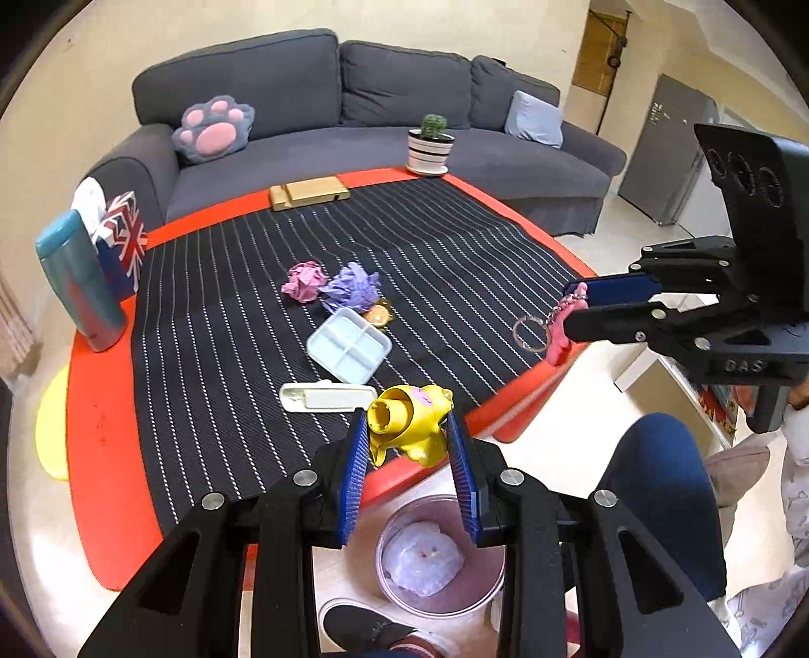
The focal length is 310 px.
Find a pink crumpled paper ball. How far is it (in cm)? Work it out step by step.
Pixel: (305, 281)
Edge pixels: (294, 300), (316, 262)
Size in the image = √((316 - 294)² + (300 - 262)²) = 44 px
Real size ≈ 4.4 cm
Distance from the camera = focal length × real size / size in the image = 310 × 4.4 / 44 = 31.0 cm
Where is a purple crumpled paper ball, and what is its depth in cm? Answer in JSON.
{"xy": [352, 287], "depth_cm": 28.5}
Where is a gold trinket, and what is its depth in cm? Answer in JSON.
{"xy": [378, 315], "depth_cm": 29.4}
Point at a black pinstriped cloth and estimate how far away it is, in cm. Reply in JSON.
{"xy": [455, 243], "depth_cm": 41.1}
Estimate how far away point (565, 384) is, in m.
0.881
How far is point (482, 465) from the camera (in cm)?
8.5
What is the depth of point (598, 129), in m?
2.361
